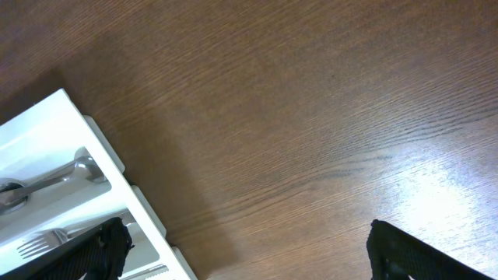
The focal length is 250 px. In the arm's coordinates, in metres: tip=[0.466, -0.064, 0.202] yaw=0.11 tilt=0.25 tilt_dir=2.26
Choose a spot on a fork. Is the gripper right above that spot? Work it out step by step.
Fork: at (52, 237)
Where the gripper would land: (272, 129)
Offset right in the picture ≈ -0.329 m
Offset up in the picture ≈ -0.178 m
Picture right, in the arm's axes = (cos(yaw), sin(yaw)) = (cos(0.11), sin(0.11)) = (0.994, 0.110)
Picture up, in the arm's axes = (-sin(yaw), cos(yaw)) = (-0.110, 0.994)
Move = offset right × picture right + offset up × picture up = -0.329 × (0.994, 0.110) + (-0.178) × (-0.110, 0.994) = (-0.307, -0.213) m
New position = tip + move = (0.466, -0.064) + (-0.307, -0.213) = (0.159, -0.277) m
Length of the move = √((-0.307)² + (-0.213)²) = 0.374 m
Lined up (within 0.02 m)? 0.374 ≥ 0.02, so no
